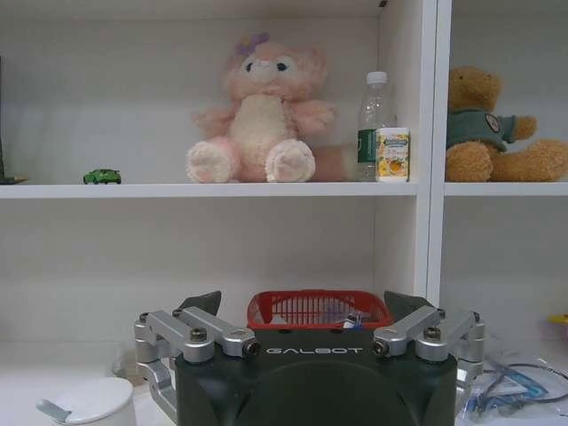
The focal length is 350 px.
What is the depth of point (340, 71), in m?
0.692
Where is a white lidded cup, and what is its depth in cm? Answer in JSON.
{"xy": [93, 401], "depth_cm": 40.0}
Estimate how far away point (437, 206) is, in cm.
48.7
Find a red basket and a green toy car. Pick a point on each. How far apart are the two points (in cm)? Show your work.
Red basket: pixel (317, 308), depth ≈ 73.4 cm
Green toy car: pixel (102, 177), depth ≈ 53.6 cm
Gap in the image plane ≈ 43.3 cm
Depth gap = 73.4 - 53.6 = 19.8 cm
Distance = √(gap in the image plane² + depth gap²) = √(43.3² + 19.8²) = 47.6 cm
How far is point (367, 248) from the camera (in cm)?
73.6
